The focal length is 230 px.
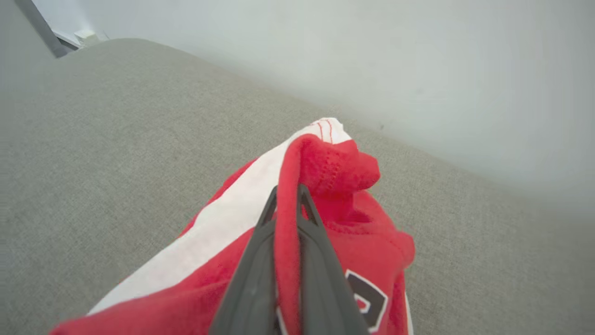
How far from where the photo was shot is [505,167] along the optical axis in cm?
35.1

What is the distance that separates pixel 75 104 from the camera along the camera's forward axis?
11.03 inches

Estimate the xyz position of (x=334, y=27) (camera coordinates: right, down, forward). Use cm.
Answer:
(6.3, -21.9, 35.4)

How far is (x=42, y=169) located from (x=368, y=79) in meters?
0.43

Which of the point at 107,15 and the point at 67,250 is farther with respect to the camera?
the point at 107,15

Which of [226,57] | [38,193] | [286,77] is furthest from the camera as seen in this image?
[226,57]

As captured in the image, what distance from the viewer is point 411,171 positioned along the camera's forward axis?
244mm

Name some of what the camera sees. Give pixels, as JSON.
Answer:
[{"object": "black numeral", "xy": [367, 297]}]

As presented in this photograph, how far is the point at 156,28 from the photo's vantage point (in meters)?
0.59

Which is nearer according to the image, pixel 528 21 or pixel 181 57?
pixel 528 21

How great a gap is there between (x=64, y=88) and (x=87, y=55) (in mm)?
112

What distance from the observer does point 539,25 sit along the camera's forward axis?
0.23m

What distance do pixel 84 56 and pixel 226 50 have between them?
0.839 feet

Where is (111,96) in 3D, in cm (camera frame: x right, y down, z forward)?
(-23.8, -9.3, 29.2)

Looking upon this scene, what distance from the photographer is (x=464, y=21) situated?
26.8cm

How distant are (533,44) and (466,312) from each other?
0.30 m

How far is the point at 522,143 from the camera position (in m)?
0.32

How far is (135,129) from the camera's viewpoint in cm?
25.1
